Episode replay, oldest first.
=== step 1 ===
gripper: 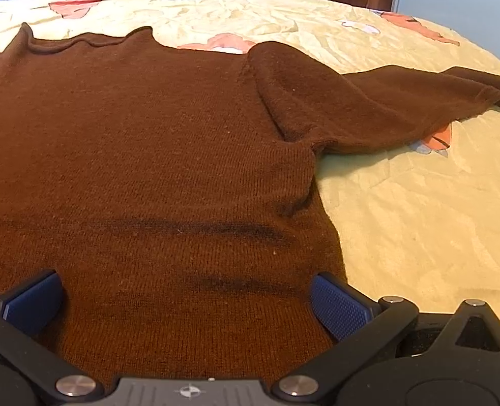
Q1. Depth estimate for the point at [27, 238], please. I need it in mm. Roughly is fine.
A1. 141 mm

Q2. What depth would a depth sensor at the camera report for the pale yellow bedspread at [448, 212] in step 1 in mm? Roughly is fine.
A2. 197 mm

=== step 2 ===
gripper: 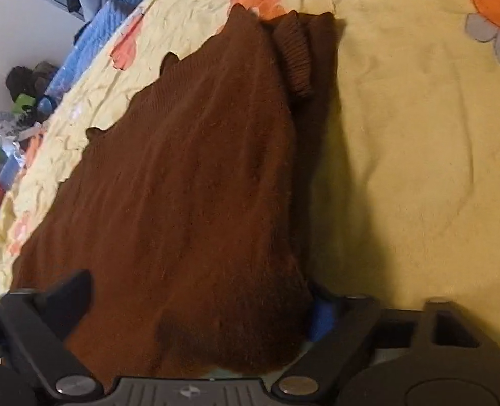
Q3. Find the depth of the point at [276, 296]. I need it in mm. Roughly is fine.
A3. 117 mm

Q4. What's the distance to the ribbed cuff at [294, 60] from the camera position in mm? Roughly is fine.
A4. 189 mm

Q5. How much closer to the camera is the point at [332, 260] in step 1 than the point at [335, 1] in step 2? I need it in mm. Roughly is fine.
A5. 46 mm

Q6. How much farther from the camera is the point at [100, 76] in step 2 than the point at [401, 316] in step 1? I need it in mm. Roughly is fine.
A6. 479 mm

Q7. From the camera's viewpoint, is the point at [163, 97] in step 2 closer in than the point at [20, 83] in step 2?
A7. Yes

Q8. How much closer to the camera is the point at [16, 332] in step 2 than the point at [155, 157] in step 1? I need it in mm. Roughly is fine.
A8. 127 mm

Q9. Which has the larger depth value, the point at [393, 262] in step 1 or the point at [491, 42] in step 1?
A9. The point at [491, 42] in step 1

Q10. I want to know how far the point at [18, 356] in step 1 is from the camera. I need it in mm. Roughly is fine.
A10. 57 mm

